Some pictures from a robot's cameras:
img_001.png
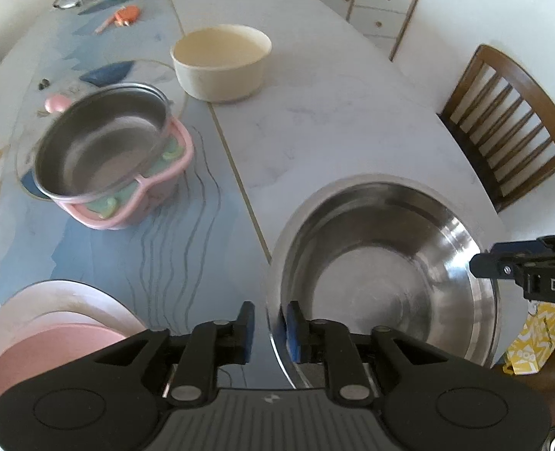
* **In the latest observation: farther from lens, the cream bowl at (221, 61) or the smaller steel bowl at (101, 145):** The cream bowl.
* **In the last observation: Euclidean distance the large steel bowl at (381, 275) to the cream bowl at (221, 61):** 0.31 meters.
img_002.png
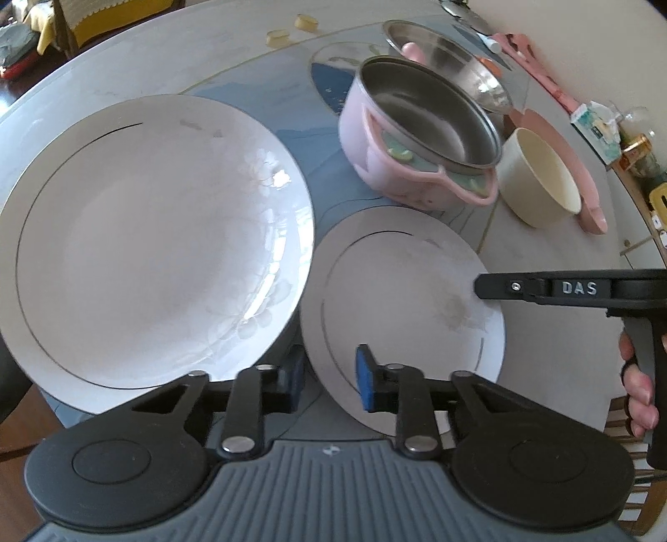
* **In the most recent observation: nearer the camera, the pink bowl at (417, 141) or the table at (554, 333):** The pink bowl.
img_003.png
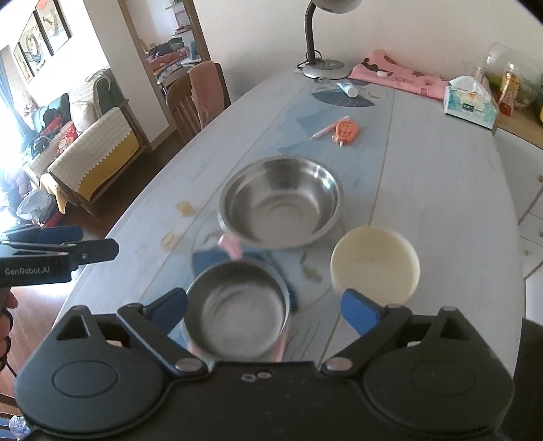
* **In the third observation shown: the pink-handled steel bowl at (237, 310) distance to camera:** 0.31 meters.
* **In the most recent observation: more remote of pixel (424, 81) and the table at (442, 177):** Pixel (424, 81).
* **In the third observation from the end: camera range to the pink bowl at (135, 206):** 0.17 meters.
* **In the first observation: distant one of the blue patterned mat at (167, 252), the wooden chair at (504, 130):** The wooden chair.
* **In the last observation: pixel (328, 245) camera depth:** 0.38 meters.
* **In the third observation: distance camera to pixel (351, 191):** 0.44 meters.
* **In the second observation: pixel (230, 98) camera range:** 0.23 meters.
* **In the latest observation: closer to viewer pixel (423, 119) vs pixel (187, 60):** Pixel (423, 119).
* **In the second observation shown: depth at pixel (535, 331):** 0.24 meters.
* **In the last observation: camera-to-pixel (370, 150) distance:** 0.50 meters.
